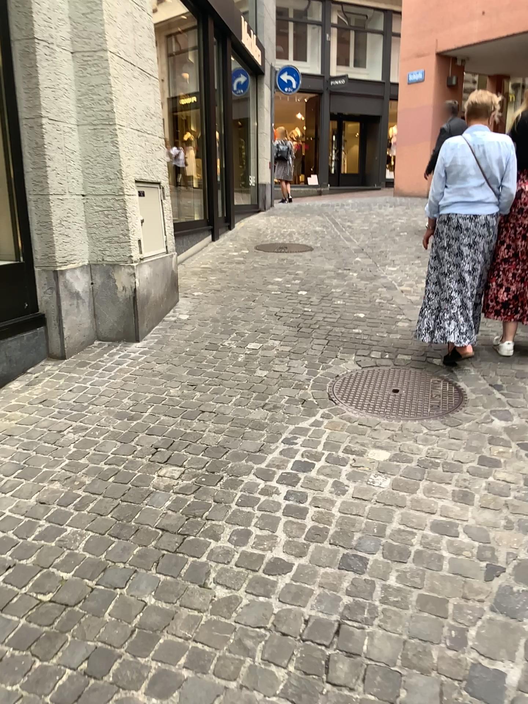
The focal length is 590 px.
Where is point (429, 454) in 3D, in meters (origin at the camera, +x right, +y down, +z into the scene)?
(0.72, 0.48, 2.55)

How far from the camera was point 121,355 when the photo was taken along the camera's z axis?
3.82m

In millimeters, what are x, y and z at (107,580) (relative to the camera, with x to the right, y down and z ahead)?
(-504, 765, 1900)

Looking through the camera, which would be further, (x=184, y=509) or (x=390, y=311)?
(x=390, y=311)

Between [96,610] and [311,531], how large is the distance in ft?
2.50

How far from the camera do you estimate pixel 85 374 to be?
3527mm

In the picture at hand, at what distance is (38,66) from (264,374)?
2.22m

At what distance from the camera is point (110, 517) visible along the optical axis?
222 centimetres

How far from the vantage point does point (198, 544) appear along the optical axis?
206 centimetres

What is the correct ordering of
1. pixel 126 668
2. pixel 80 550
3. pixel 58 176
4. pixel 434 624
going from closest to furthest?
pixel 126 668 < pixel 434 624 < pixel 80 550 < pixel 58 176

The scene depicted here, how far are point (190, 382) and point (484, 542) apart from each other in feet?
6.12

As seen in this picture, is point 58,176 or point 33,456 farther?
point 58,176

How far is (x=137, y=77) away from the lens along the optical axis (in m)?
4.09

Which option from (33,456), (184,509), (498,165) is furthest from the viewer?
(498,165)

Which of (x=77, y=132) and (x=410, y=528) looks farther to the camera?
(x=77, y=132)

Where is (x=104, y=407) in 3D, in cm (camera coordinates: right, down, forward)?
(-84, 33, 311)

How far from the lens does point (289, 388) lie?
3268 millimetres

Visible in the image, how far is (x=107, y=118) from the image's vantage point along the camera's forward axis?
12.5 ft

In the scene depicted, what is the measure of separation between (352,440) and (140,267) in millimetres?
2204

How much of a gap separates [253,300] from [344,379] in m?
1.74

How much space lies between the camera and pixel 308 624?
5.59 ft

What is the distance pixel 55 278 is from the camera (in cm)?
368

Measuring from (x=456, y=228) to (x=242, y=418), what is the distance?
5.44ft
